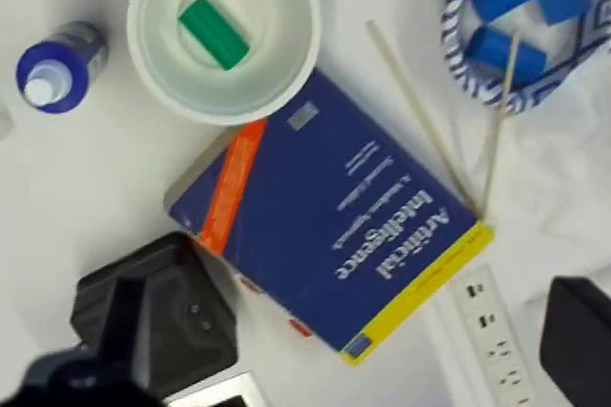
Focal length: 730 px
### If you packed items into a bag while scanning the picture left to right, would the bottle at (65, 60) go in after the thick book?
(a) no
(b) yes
a

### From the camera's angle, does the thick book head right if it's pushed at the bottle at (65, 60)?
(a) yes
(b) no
b

